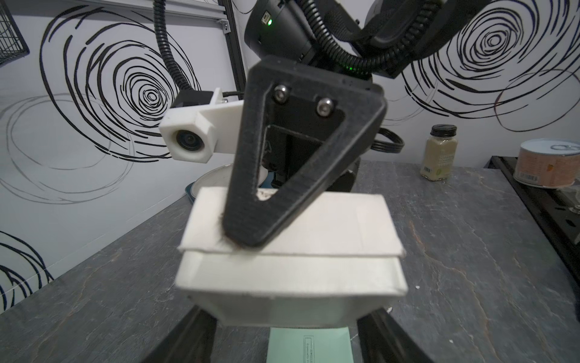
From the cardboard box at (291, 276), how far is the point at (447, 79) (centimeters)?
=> 61.3 centimeters.
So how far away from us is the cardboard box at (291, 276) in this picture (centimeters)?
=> 6.4 centimeters.
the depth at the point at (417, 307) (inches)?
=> 9.3 inches.
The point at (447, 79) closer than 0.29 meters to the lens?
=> Nope.
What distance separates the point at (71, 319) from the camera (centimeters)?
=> 28.6 centimeters.
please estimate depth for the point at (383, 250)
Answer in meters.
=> 0.068 meters.
